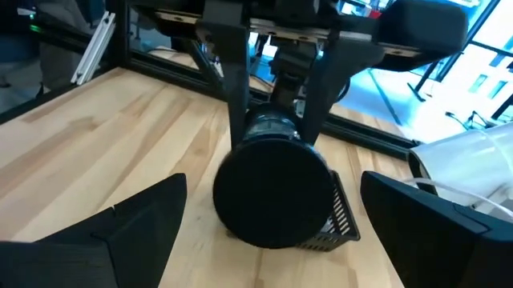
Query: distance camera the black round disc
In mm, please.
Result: 97
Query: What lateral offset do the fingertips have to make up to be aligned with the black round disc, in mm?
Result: left by 4
